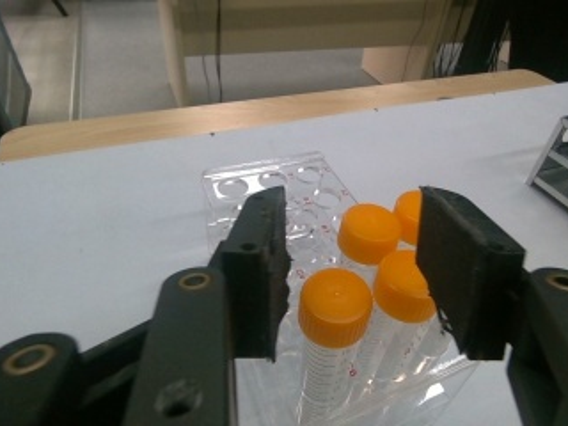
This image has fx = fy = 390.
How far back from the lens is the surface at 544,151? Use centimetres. Roughly 33.6 cm.
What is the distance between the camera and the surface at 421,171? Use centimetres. Roughly 37.0 cm.
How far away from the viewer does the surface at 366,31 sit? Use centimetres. Roughly 159.5 cm.
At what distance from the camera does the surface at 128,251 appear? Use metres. Roughly 0.280 m.
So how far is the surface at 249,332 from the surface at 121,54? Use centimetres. Roughly 270.8 cm.
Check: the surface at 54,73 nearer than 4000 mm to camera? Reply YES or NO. YES.
